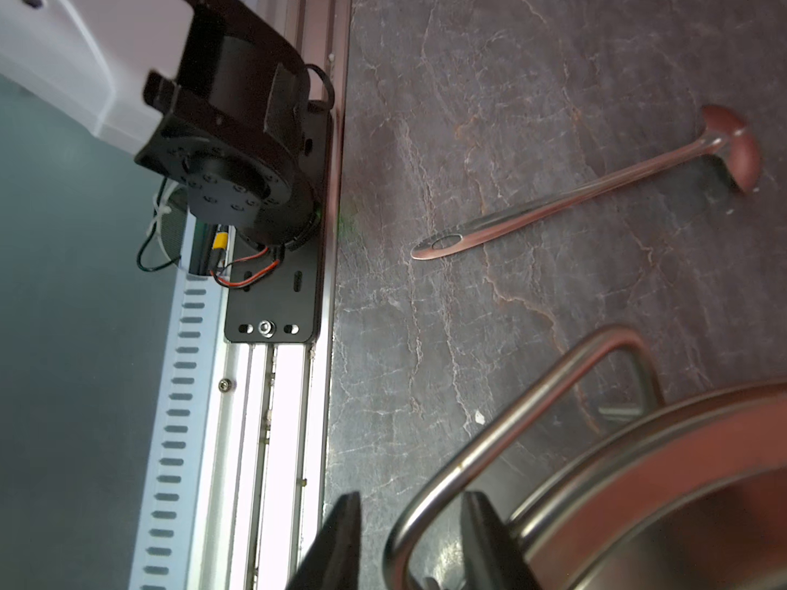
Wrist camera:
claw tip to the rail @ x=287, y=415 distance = 8in
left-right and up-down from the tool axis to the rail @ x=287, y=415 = left by 4in, down by 4in
